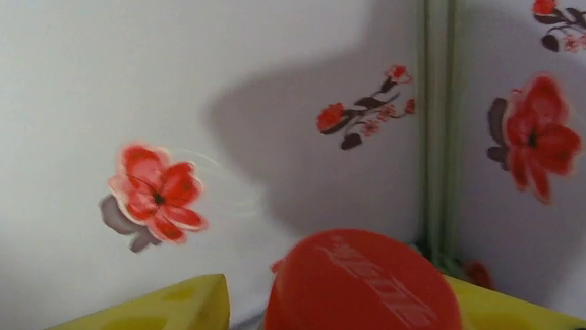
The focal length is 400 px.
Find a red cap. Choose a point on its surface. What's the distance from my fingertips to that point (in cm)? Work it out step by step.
Where the fingertips would meet: pixel (314, 292), depth ~ 9.3 cm
Red cap: pixel (361, 309), depth ~ 6.0 cm
Ahead = object depth - fingertip depth = 6.0 - 9.3 = -3.3 cm
Right of the fingertips ~ 0.7 cm
Down from the fingertips ~ -1.0 cm
Total distance = sqrt(ahead**2 + right**2 + down**2) = sqrt((-3.3)**2 + 0.7**2 + (-1.0)**2) = 3.5 cm
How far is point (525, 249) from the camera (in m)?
0.39
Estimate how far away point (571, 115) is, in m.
0.28
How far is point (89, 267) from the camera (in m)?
0.36
